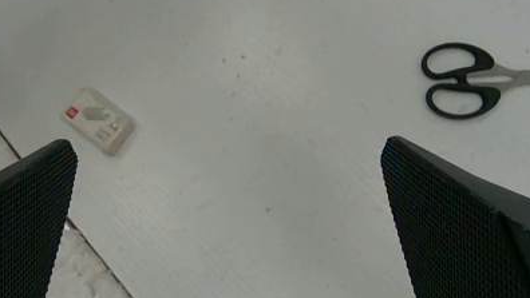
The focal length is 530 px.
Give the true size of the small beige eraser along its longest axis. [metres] It comes to about 0.054 metres.
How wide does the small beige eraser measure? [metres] 0.032 metres wide.
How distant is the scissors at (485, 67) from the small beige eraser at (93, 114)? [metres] ~0.301 metres
